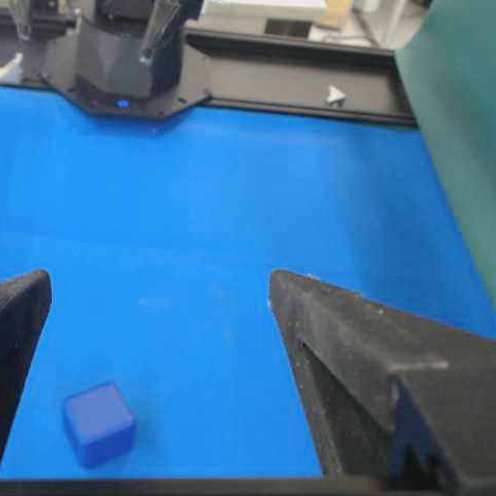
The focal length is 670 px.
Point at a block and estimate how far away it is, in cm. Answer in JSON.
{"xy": [97, 420], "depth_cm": 45.4}
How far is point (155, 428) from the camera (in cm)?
49.9
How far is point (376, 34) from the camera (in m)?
2.642
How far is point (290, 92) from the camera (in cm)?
85.1
